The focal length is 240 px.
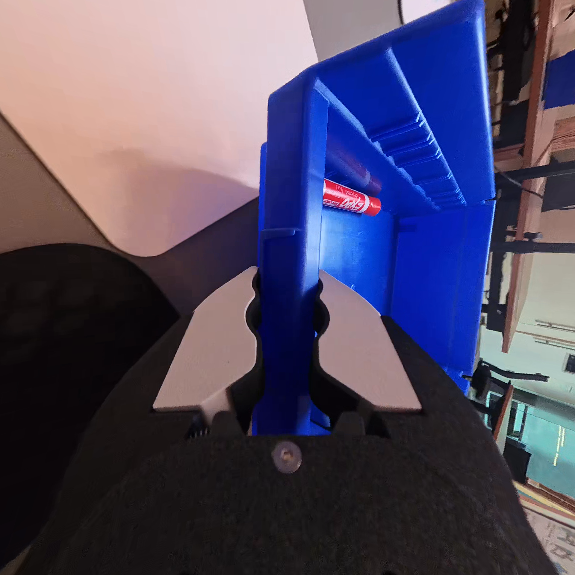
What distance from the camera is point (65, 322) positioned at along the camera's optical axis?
11.8cm

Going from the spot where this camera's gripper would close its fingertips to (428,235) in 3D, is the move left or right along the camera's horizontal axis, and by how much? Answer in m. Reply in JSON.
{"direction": "right", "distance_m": 0.185}

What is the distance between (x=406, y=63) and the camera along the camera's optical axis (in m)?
0.10

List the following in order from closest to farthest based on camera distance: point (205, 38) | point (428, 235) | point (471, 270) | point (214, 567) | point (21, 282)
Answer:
point (214, 567) → point (21, 282) → point (205, 38) → point (471, 270) → point (428, 235)

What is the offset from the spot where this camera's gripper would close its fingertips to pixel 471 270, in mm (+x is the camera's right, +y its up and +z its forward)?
(223, 12, 147)

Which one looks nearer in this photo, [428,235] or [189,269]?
[189,269]

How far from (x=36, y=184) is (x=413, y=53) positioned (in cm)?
17.8

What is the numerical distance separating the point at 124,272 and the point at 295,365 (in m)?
0.11

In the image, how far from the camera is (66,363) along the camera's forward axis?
0.393 ft

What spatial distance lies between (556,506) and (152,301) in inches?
211.53

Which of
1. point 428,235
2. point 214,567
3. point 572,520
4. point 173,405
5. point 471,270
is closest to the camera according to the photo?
point 214,567

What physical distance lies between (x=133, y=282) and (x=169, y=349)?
0.08 meters

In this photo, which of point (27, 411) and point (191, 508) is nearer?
point (191, 508)

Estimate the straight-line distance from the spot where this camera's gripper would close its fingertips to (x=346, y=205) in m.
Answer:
0.08

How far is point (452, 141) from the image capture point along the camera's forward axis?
15.3cm

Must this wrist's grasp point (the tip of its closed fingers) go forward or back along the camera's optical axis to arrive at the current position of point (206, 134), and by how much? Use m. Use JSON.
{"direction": "forward", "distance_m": 0.023}

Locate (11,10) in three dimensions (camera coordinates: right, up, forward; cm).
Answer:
(-12.1, 12.2, 10.6)

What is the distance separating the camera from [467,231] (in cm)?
29.0

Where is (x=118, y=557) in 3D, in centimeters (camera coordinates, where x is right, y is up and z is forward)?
(-2.7, -4.2, 3.8)

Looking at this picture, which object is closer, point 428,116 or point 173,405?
point 173,405

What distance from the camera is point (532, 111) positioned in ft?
3.52

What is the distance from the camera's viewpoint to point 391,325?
0.09 metres

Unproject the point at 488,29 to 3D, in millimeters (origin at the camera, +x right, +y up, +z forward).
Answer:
(1078, 1380, 1292)

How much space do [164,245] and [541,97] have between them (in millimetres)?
1729

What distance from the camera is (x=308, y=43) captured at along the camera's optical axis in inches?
8.35

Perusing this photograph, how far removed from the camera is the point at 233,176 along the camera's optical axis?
0.18m

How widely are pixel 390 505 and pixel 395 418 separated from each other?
0.02 meters
